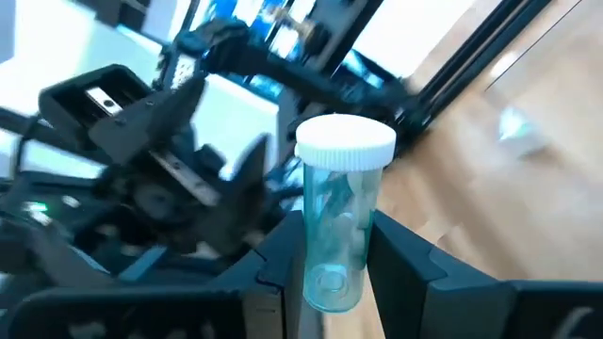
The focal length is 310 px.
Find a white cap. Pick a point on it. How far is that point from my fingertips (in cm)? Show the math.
Where the fingertips would meet: pixel (337, 222), depth ≈ 10.9 cm
White cap: pixel (346, 142), depth ≈ 7.5 cm
Forward = object depth - fingertip depth = 7.5 - 10.9 = -3.4 cm
Right of the fingertips ≈ -0.1 cm
Down from the fingertips ≈ -2.5 cm
Straight-line distance = √(forward² + right² + down²) = √((-3.4)² + (-0.1)² + (-2.5)²) = 4.2 cm
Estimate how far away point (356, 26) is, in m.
0.84
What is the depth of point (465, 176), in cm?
48.4
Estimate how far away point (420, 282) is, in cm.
6.0
